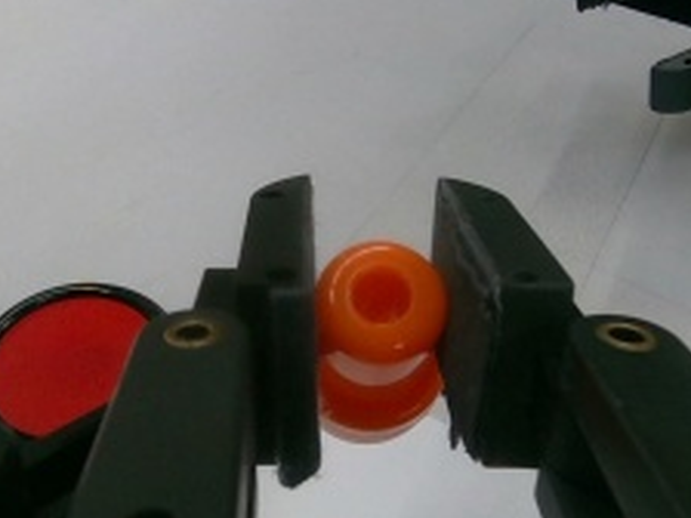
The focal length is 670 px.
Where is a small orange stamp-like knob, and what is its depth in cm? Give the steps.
Location: (377, 297)
Edges: (380, 242), (380, 439)
Size in pixels = 439 − 242 = 197 px
Physical size ≈ 3.2 cm
Distance = focal length × physical size / size in pixels = 670 × 3.2 / 197 = 10.9 cm
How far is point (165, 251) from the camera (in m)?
0.268
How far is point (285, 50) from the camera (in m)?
0.371
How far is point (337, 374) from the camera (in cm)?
10.6
